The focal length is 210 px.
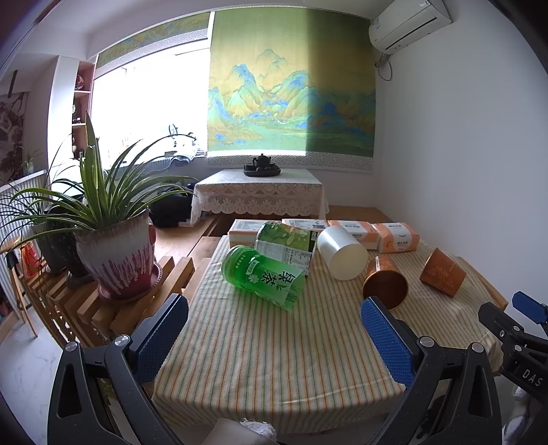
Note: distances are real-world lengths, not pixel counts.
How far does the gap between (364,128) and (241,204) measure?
1.315m

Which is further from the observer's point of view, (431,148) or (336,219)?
(336,219)

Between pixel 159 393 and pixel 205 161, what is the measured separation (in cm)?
182.4

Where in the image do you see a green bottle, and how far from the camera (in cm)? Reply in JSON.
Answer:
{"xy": [263, 277], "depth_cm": 29.3}

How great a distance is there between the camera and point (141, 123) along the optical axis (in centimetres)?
187.6

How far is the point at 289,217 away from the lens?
47.25 inches

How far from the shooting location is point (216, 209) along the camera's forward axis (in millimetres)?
1176

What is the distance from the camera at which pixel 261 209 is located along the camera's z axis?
3.829 ft

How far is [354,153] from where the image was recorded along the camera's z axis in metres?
1.691

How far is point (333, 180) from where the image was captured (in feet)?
5.899

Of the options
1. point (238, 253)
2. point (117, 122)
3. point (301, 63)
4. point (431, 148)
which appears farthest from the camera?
point (117, 122)

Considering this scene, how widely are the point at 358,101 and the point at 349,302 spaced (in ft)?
6.003

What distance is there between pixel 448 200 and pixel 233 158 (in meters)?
1.643

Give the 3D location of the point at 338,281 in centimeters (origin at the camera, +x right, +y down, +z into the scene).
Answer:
(11.4, 8.8, 36.4)

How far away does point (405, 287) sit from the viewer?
10.46 inches

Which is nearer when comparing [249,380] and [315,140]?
[249,380]

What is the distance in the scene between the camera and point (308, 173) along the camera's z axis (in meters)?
1.463

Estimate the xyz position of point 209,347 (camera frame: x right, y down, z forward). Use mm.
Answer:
(-82, 143, 229)

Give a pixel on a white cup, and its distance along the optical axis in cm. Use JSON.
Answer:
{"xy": [343, 253], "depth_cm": 34.2}
